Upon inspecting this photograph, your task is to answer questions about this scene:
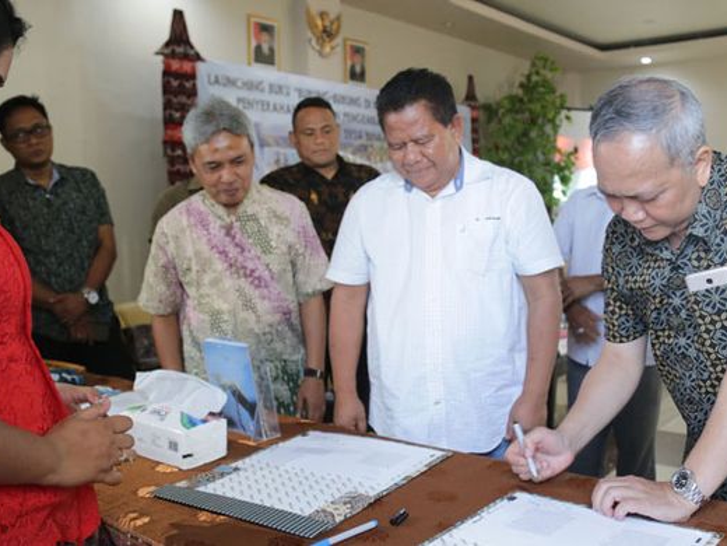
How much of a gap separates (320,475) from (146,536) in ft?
1.09

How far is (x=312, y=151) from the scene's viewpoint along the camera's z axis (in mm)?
3279

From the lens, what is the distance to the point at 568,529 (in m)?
1.14

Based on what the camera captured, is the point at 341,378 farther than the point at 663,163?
Yes

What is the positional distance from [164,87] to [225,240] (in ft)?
7.64

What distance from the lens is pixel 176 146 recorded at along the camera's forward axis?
426 centimetres

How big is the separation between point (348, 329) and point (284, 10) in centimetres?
388

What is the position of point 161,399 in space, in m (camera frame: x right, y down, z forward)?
(-0.45, 0.28, 1.71)

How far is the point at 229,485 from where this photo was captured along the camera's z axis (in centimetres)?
140

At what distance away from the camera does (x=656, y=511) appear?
3.76 feet

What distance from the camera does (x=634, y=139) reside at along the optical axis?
3.79 feet

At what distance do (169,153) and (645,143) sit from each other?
3.47 m

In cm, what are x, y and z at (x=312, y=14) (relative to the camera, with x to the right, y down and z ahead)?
(-35, -180, 537)

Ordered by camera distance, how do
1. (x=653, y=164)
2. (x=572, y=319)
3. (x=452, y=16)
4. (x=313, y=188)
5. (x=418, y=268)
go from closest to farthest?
(x=653, y=164) → (x=418, y=268) → (x=572, y=319) → (x=313, y=188) → (x=452, y=16)

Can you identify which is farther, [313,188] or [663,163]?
[313,188]

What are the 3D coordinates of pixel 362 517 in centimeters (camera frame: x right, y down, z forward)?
(0, 39, 123)

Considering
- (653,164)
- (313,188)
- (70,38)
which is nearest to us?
(653,164)

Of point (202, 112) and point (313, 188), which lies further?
point (313, 188)

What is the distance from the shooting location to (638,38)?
8247 millimetres

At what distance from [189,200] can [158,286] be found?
0.87 feet

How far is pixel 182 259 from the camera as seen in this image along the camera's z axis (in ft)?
7.20

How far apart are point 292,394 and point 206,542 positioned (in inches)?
43.4

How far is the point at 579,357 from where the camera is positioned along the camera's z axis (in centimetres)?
274
